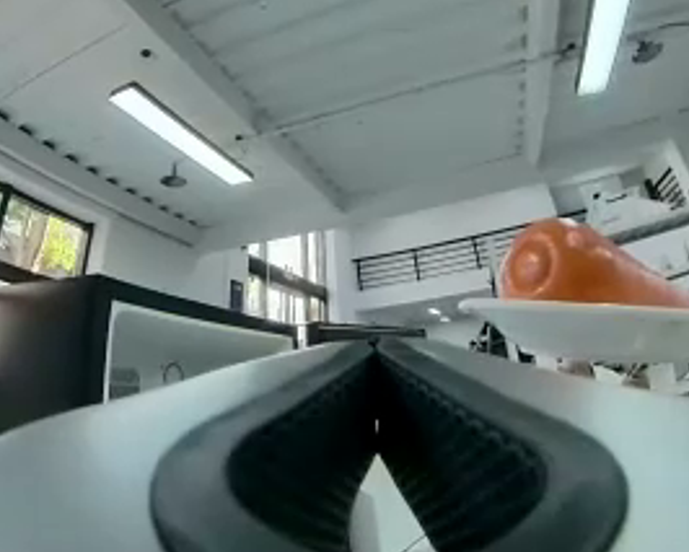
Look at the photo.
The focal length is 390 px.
Input: How much distance separates the camera from the surface at (615, 6)?
Output: approximately 1.3 m
Input: The surface at (89, 27) is it farther from camera than the surface at (94, 260)?
Output: no
Input: From the camera's point of view, is the surface at (66, 27) more than 3 m away?
Output: no
